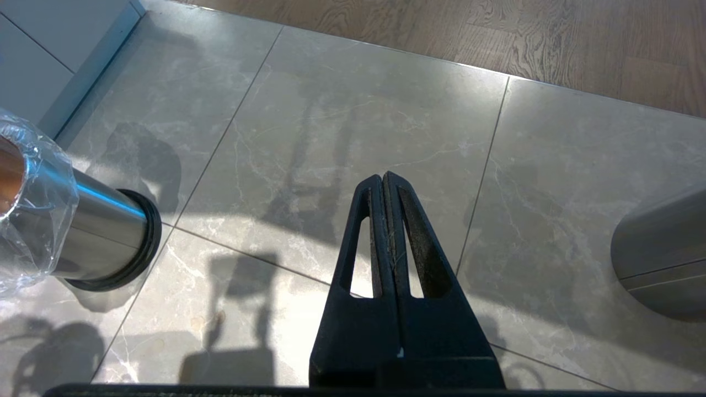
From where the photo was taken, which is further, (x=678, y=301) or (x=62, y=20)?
(x=62, y=20)

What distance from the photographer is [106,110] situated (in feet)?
2.851

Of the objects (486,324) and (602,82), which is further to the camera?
(602,82)

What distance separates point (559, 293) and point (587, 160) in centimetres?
28.6

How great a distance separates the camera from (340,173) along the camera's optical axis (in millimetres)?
765

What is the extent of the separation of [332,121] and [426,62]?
0.272 meters

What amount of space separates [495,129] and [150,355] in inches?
32.78

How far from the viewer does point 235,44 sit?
2.983 feet

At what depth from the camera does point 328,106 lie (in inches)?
32.52

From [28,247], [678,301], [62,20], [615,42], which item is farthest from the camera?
[615,42]

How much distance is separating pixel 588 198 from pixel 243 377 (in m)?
0.746

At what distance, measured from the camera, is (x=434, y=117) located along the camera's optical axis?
31.27 inches

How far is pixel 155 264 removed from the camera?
28.83 inches

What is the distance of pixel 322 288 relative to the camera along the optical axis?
0.685 metres

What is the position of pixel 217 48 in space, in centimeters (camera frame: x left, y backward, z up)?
(35.0, -90.8, 39.8)

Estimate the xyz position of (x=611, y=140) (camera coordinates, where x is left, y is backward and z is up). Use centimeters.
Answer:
(-54.3, -73.7, 13.2)

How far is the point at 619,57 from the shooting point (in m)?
0.813

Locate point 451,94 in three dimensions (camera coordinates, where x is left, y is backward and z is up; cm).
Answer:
(-22.4, -81.1, 25.0)

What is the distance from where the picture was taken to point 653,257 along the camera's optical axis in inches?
22.66

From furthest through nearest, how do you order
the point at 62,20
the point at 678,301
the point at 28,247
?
1. the point at 62,20
2. the point at 678,301
3. the point at 28,247

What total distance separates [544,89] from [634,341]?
531mm

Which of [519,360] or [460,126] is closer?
[519,360]

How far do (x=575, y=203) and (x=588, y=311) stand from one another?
8.14 inches
